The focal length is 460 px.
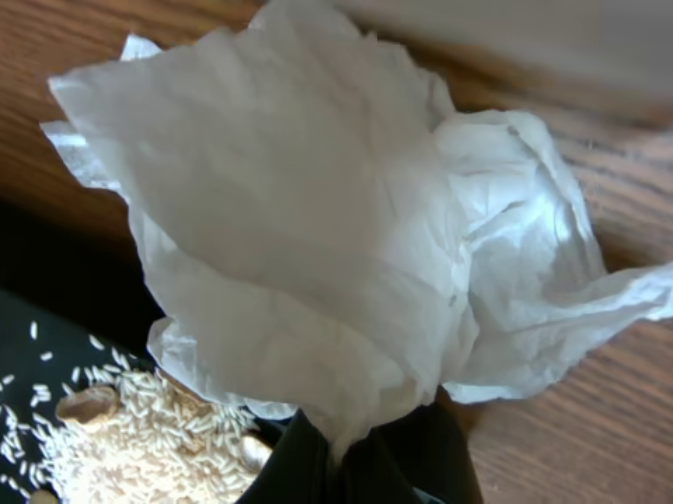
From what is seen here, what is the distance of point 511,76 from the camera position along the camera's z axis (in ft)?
0.345

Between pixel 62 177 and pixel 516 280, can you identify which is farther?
pixel 62 177

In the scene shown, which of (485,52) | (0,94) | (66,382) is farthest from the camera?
(66,382)

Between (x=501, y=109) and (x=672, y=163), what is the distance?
0.040 m

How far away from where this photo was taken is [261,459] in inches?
5.82

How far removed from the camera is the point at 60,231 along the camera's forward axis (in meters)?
0.153

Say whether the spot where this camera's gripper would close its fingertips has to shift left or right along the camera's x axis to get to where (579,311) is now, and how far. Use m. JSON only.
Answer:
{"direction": "right", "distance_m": 0.060}

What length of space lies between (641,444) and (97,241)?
0.574 feet

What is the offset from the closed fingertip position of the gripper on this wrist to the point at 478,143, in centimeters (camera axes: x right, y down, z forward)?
(3.5, -5.9, 1.1)

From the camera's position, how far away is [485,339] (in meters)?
0.114

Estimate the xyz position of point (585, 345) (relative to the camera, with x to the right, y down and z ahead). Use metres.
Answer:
(0.061, 0.023, 0.112)

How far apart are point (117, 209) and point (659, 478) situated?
0.586 feet

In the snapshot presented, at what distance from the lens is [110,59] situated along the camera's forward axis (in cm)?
12.9

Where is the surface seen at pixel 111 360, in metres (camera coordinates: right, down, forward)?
(-0.079, 0.038, 0.159)

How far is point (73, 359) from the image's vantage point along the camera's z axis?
0.536ft

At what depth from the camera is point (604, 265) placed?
4.41 inches

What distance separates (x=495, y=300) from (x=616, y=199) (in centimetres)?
3.7

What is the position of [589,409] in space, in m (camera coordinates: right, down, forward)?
(0.070, 0.044, 0.125)

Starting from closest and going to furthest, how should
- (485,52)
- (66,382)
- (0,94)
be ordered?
(485,52), (0,94), (66,382)

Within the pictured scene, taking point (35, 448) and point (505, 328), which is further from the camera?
point (35, 448)

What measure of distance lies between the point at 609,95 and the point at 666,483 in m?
0.107

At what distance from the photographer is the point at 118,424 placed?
162 mm

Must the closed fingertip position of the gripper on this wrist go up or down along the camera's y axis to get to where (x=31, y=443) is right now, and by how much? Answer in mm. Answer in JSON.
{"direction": "down", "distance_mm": 45}

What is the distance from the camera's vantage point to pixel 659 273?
106mm

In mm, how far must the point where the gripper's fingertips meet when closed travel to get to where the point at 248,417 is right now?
63

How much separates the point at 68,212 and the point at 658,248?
17.2cm

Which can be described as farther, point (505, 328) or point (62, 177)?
point (62, 177)
